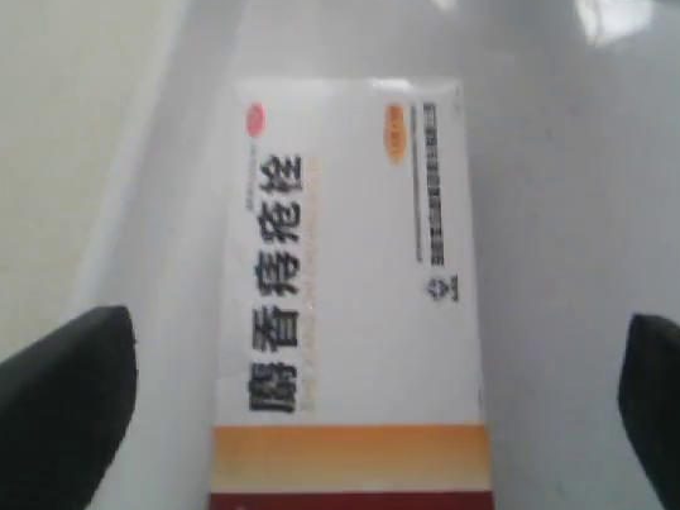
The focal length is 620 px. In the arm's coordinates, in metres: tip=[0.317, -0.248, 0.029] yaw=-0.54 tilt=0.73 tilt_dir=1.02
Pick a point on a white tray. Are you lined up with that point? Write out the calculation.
White tray: at (611, 167)
Where the gripper would land if lowered vertically: (384, 376)
Offset right in the picture ≈ 0.068 m
Offset up in the picture ≈ 0.060 m
Picture right, in the arm's axes = (cos(yaw), sin(yaw)) = (cos(-0.54), sin(-0.54)) = (0.858, -0.514)
Picture up, in the arm's axes = (-sin(yaw), cos(yaw)) = (0.514, 0.858)
Move = offset right × picture right + offset up × picture up = 0.068 × (0.858, -0.514) + 0.060 × (0.514, 0.858) = (0.089, 0.017) m
New position = tip + move = (0.317, -0.248) + (0.089, 0.017) = (0.406, -0.231) m
Length of the move = √(0.089² + 0.017²) = 0.091 m
Lined up (within 0.02 m)? 0.091 ≥ 0.02, so no
